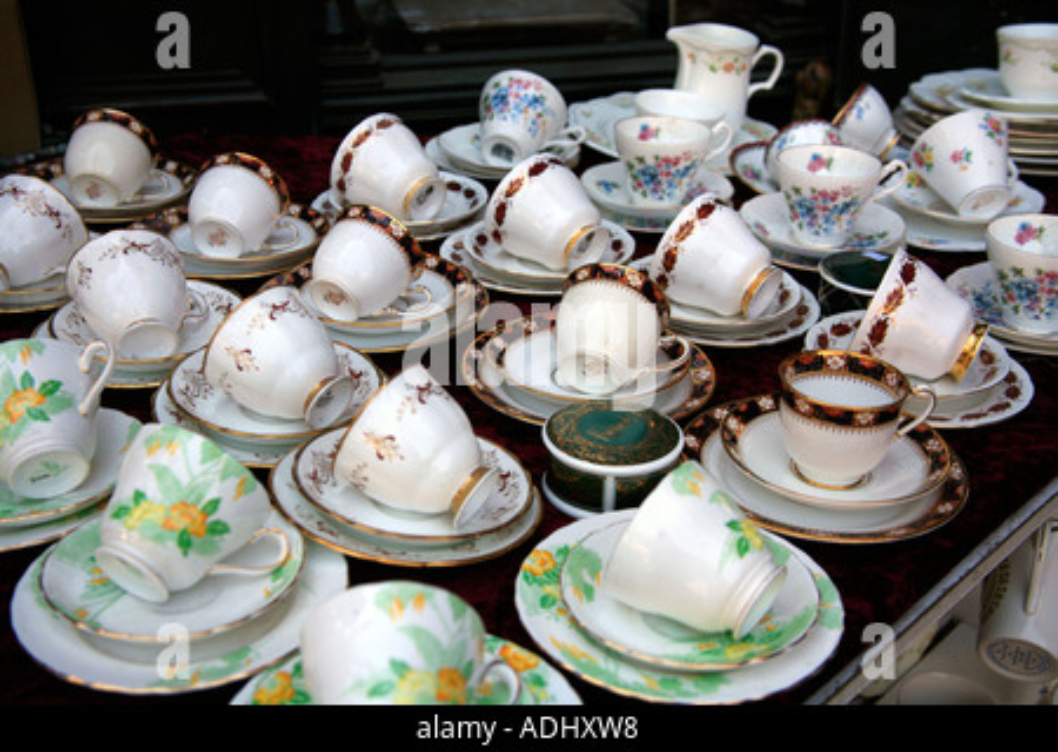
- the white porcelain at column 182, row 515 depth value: 909 mm
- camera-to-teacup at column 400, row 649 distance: 813 mm
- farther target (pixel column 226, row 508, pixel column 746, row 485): Pixel column 746, row 485
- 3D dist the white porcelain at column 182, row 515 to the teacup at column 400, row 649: 166 mm
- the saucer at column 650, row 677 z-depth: 893 mm
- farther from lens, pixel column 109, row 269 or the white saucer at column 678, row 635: Pixel column 109, row 269
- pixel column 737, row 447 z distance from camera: 1081 mm
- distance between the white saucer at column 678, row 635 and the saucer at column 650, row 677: 35 mm
